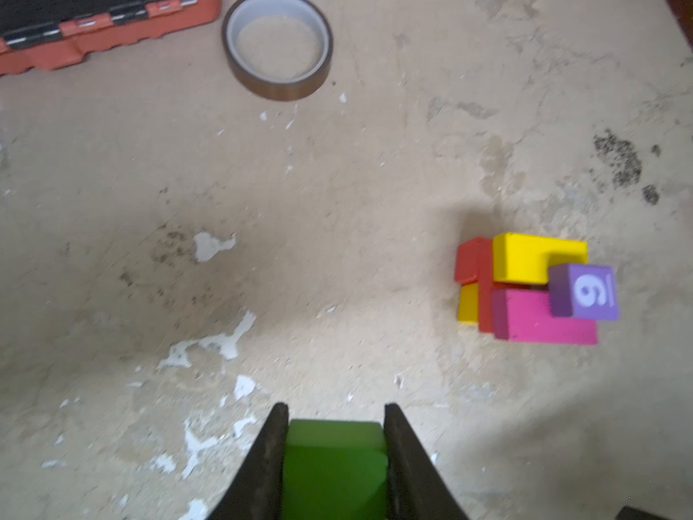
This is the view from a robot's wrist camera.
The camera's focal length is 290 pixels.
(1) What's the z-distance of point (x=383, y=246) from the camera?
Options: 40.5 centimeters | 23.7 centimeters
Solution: 23.7 centimeters
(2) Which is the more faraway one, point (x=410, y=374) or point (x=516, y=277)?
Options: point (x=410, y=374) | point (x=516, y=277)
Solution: point (x=410, y=374)
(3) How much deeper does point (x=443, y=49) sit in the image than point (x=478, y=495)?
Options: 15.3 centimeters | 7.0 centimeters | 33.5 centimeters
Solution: 7.0 centimeters
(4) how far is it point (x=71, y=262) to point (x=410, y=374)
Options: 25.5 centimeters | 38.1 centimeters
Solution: 25.5 centimeters
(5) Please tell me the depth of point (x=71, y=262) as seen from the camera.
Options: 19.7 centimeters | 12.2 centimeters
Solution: 19.7 centimeters
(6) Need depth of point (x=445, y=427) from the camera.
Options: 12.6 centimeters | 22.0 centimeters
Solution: 22.0 centimeters
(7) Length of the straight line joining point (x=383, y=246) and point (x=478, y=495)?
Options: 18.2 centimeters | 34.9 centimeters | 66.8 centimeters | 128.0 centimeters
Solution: 18.2 centimeters
